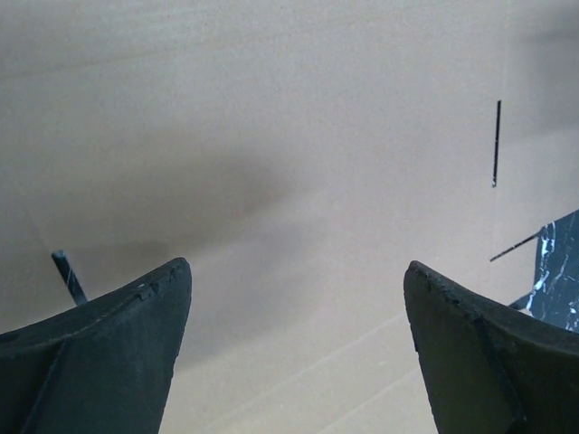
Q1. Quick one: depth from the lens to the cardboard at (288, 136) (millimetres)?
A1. Depth: 179 millimetres.

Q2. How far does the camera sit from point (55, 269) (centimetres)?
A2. It's roughly 14.9 centimetres from the lens.

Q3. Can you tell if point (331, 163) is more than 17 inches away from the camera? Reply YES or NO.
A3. NO

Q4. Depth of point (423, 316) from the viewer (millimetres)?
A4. I'd estimate 122 millimetres.

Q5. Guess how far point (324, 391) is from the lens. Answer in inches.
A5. About 9.7 inches.

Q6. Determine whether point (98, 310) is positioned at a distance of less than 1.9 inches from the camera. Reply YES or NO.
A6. NO

